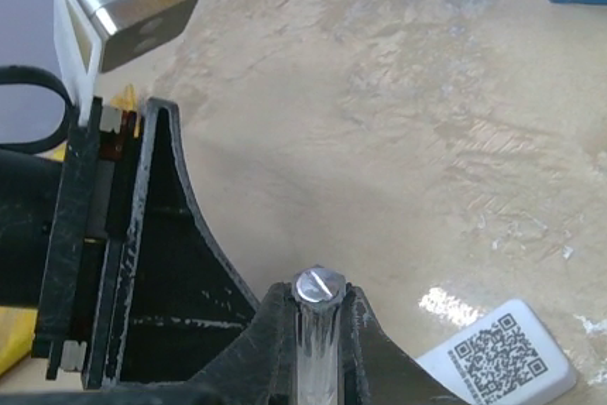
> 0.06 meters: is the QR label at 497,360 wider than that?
No.
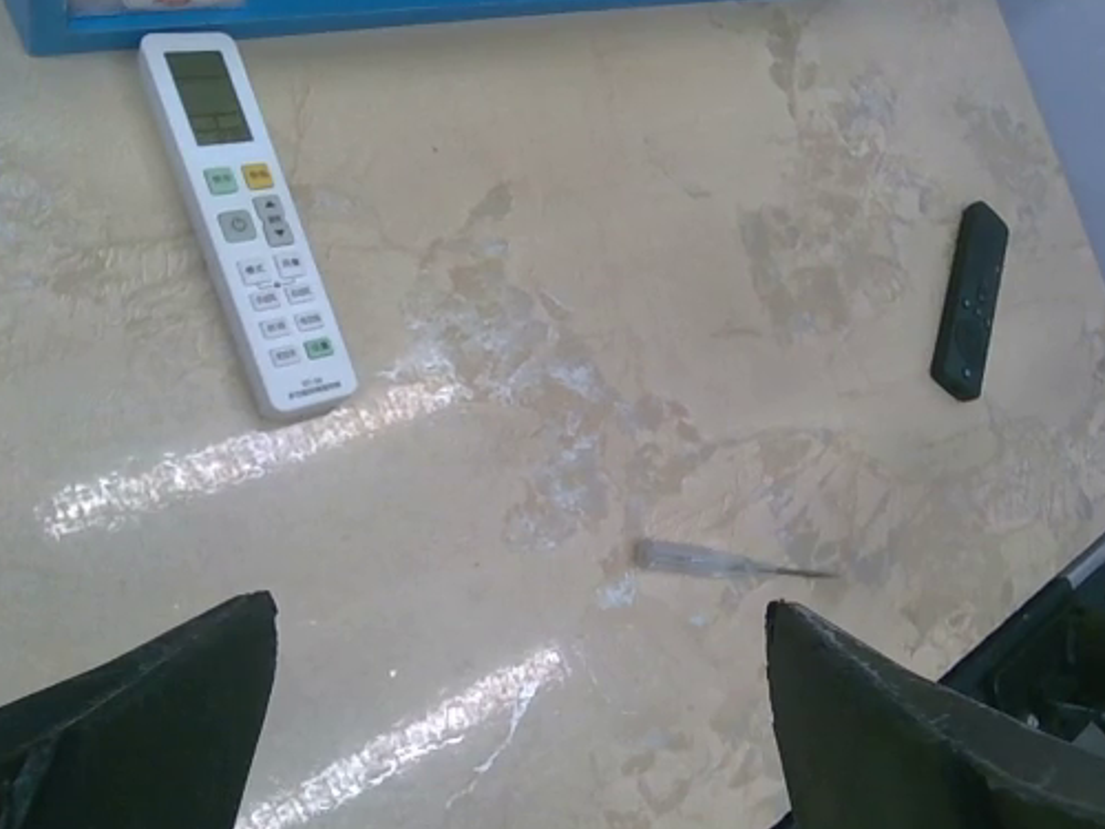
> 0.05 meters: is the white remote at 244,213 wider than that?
No.
